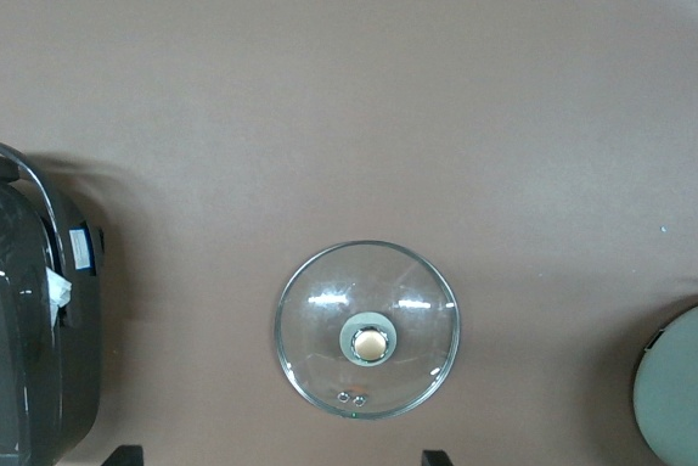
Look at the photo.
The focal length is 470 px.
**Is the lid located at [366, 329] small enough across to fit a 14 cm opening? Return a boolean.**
False

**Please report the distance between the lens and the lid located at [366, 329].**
56.8 cm

